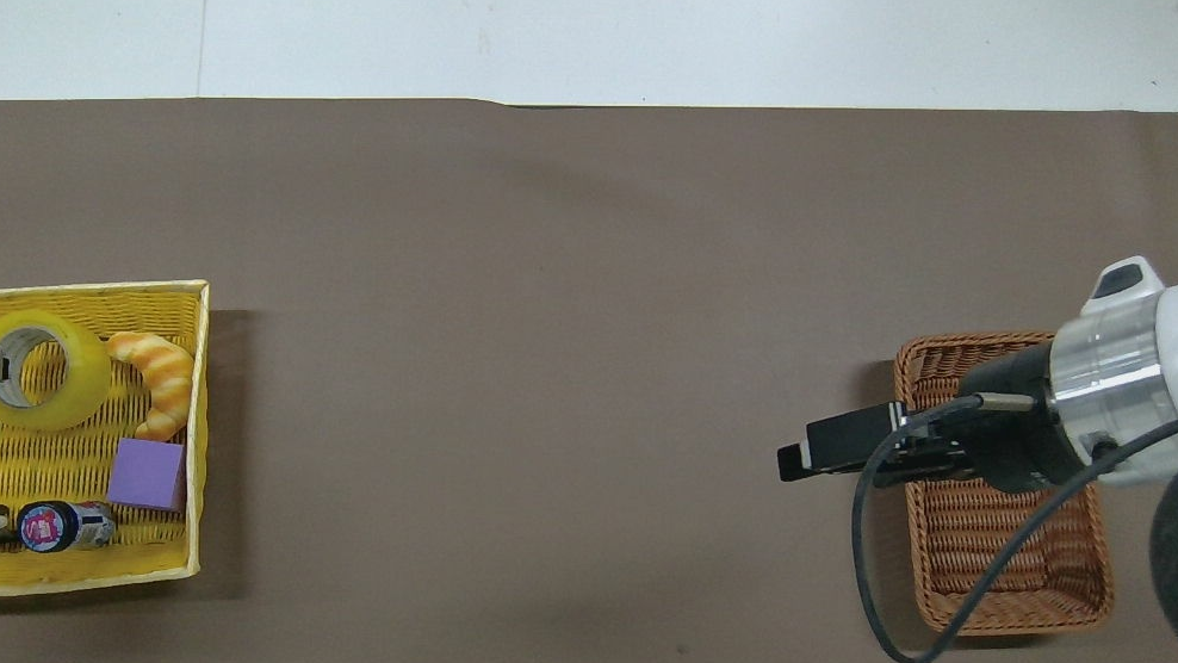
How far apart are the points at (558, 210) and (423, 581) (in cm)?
43.3
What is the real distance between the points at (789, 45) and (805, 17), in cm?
4.7
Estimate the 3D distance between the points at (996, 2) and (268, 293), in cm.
90.9
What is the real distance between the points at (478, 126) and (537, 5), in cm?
17.6
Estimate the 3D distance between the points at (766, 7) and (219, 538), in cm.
86.1
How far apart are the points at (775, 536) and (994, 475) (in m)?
0.437
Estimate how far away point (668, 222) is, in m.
0.916
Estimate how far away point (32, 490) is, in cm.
85.2
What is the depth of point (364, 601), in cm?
85.2
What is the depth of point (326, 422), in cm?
88.1
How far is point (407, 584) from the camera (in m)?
0.854
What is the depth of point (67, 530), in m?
0.765
